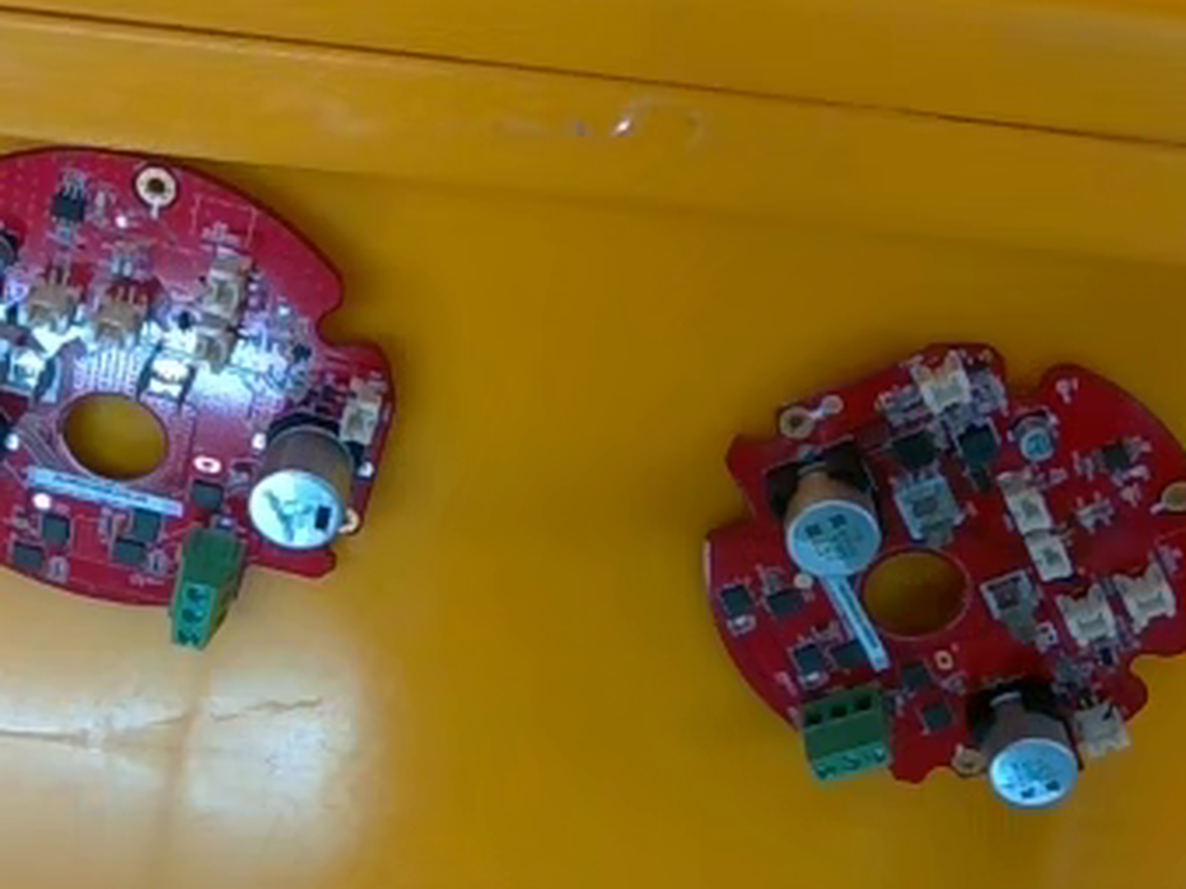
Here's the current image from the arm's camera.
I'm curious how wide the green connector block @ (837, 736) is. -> ~1.5cm
